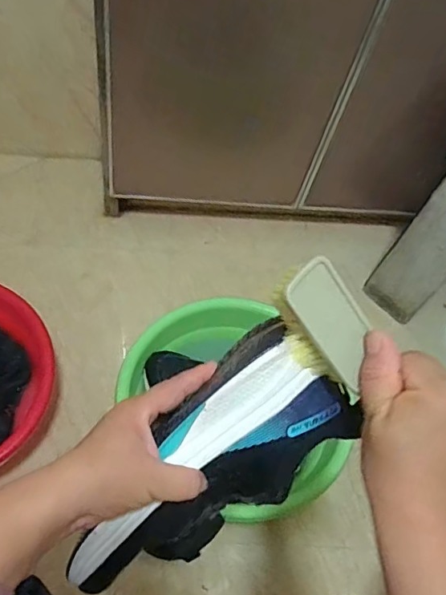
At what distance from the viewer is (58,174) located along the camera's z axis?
116.9 centimetres

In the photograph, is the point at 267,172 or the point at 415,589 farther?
the point at 267,172

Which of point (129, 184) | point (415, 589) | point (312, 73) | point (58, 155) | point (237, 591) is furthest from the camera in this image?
point (58, 155)

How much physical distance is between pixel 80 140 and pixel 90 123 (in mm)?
60

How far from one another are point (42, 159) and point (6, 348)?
1.740 feet

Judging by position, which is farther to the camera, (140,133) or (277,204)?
(277,204)

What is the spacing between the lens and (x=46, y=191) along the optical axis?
113.3cm

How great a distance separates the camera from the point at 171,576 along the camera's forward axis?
71.2cm

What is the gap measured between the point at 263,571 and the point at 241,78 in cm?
79.5

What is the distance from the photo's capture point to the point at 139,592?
695 millimetres

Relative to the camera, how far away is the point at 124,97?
0.887 metres

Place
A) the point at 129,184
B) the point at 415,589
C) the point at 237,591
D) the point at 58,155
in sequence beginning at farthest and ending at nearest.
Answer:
1. the point at 58,155
2. the point at 129,184
3. the point at 237,591
4. the point at 415,589

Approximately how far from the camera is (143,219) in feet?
3.625

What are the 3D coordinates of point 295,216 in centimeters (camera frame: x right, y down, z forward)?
(14.2, -15.7, 111.1)

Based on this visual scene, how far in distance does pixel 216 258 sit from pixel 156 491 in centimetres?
78.4

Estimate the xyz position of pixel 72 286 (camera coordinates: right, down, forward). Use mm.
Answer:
(-310, -21, 1020)

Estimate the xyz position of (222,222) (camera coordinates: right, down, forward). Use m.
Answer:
(-0.007, -0.150, 1.117)

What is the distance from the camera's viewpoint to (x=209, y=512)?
0.380 metres

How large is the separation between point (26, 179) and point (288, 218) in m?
0.580

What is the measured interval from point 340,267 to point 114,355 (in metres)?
0.499

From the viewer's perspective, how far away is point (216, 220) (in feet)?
3.685

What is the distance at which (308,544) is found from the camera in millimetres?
758

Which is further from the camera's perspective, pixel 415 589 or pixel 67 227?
pixel 67 227
